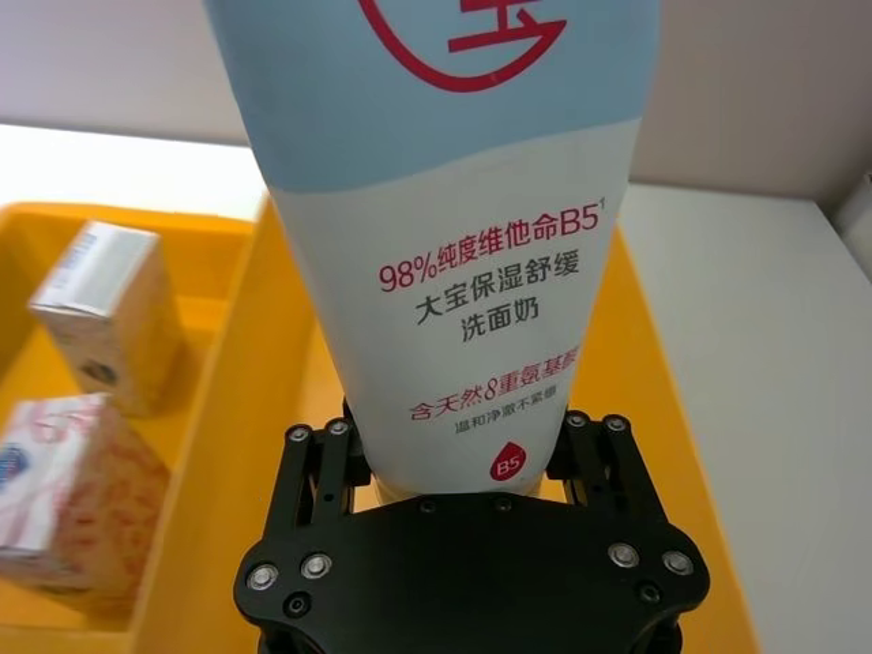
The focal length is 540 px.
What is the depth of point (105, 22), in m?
0.405
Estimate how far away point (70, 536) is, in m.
0.193
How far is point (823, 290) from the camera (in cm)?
45.0
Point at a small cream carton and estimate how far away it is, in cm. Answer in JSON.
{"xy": [104, 303], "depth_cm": 23.9}
